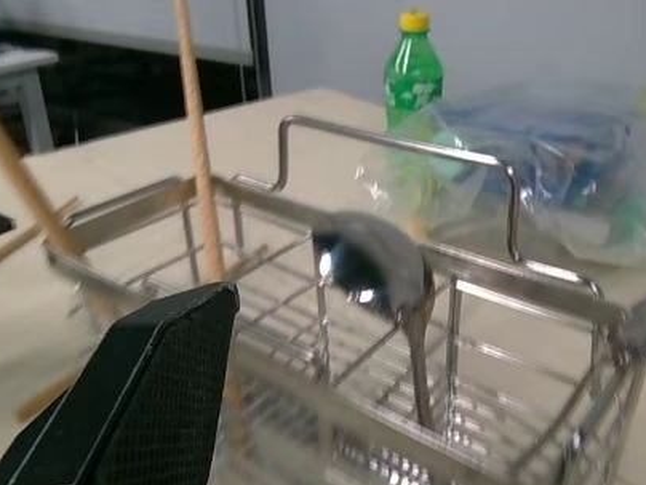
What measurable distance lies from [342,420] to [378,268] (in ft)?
0.200

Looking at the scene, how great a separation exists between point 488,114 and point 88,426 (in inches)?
21.47

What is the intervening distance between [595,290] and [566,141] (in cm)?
33.9

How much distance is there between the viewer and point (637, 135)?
0.520 meters

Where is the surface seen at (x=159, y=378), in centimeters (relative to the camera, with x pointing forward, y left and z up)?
(7.1, 1.8, -1.5)

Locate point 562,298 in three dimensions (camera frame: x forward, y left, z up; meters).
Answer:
(0.191, -0.074, -0.017)

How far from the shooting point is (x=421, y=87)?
0.615m

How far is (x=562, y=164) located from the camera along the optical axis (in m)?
0.461

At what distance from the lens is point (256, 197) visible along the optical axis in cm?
26.5

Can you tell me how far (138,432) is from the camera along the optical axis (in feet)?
0.216

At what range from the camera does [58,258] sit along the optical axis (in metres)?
0.239

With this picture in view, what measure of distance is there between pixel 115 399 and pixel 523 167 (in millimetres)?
435

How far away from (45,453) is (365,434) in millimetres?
104

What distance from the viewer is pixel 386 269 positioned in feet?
0.670

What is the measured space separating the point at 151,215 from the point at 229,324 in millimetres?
186

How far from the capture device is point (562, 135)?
50.3 centimetres

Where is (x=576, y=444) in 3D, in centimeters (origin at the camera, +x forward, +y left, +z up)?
(13.8, -5.8, -4.6)

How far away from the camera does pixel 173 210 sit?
290 mm
